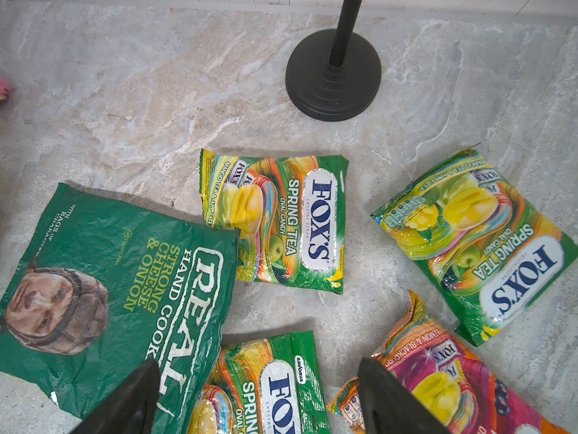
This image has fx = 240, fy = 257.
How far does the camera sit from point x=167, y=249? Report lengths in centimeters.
approx. 24.6 cm
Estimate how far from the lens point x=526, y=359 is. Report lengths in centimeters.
approx. 26.0 cm
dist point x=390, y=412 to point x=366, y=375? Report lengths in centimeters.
approx. 1.5 cm
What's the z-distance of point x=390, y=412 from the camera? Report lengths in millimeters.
approx. 73 mm
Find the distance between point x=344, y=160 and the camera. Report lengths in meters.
approx. 0.276 m
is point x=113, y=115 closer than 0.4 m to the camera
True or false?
true
